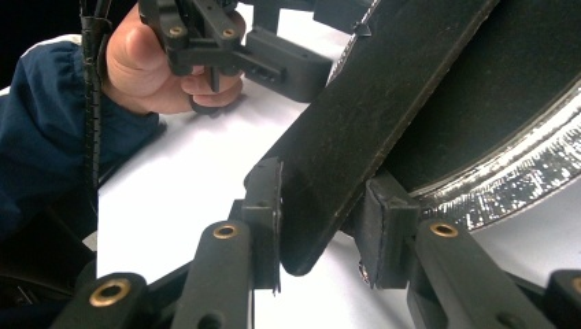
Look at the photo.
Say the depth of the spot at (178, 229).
18.7 centimeters
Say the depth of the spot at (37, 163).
25.2 centimeters
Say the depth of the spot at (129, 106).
24.5 centimeters
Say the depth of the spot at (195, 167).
22.0 centimeters
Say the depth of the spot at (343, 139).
9.1 centimeters
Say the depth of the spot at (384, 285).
7.4 centimeters
